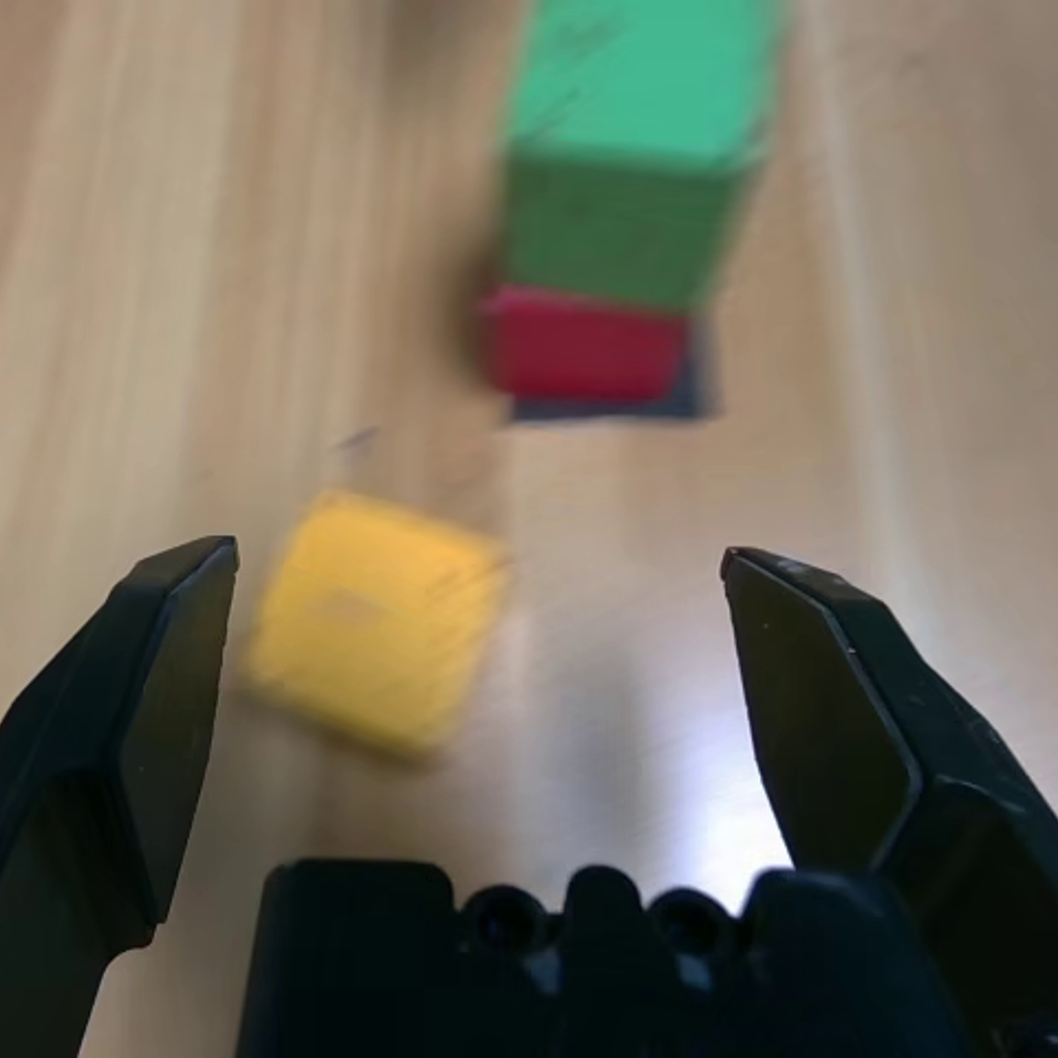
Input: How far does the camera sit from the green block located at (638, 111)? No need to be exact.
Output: 13 cm
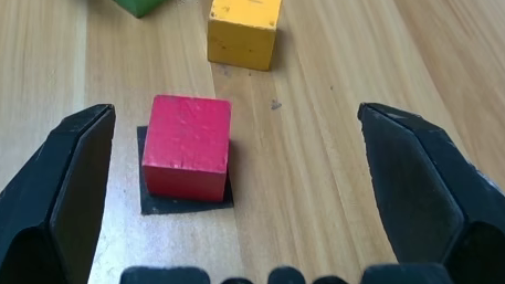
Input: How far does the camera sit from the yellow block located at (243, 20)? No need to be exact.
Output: 25 cm
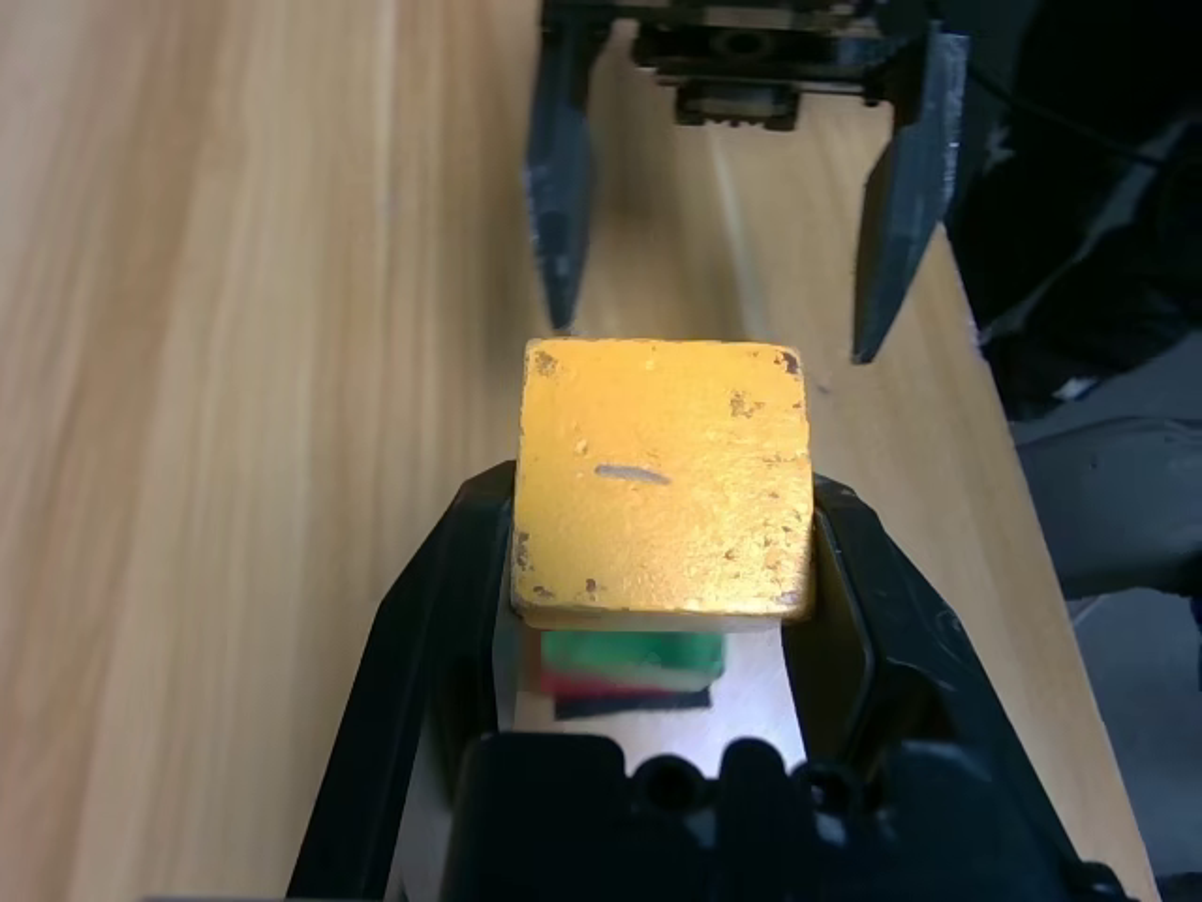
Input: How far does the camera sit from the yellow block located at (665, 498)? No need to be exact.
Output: 10 cm
